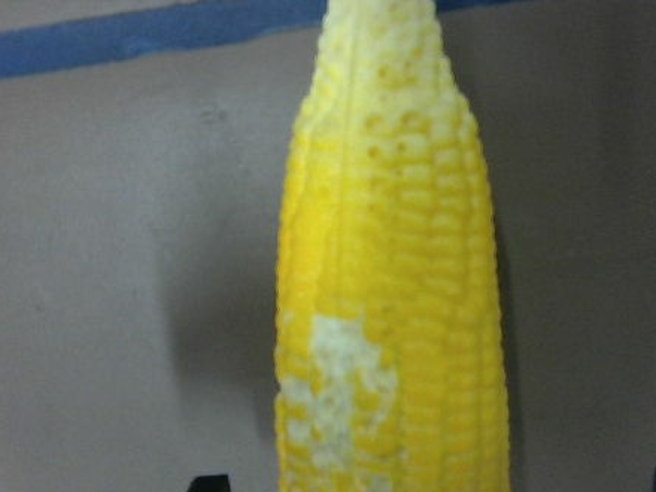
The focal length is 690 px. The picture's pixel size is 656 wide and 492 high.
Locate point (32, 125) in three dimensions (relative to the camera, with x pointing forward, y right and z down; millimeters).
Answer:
(148, -61, -25)

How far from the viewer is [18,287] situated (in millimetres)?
157

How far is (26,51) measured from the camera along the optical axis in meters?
0.14

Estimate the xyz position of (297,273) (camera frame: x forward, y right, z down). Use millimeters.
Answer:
(125, -5, 5)

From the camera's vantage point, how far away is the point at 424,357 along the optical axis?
11.9 centimetres

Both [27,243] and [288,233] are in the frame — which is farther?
[27,243]

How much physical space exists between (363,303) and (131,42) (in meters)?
0.07

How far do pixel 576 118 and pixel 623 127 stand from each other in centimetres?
1.1

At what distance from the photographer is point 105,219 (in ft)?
0.50

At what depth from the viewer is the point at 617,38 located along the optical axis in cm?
13.7

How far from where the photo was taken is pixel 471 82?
0.14m

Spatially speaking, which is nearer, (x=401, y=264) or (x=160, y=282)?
(x=401, y=264)

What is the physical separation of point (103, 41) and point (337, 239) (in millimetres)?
66

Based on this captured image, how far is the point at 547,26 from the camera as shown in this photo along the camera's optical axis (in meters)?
0.14

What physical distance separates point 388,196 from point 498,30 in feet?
0.16

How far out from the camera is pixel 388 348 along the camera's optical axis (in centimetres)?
11.9

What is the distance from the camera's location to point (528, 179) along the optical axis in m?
0.14

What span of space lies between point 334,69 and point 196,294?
0.202 ft

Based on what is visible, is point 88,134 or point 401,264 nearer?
point 401,264

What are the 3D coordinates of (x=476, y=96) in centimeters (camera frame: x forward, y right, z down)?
(14.2, 3.1, -3.1)

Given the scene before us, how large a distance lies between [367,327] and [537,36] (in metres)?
0.07
